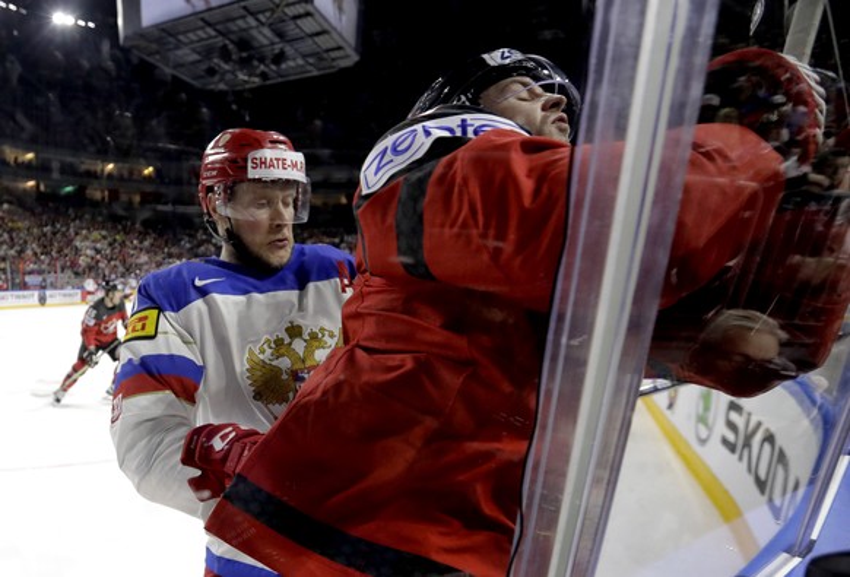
| the black hockey helmet seen at (494, 73) z-depth | 5 feet |
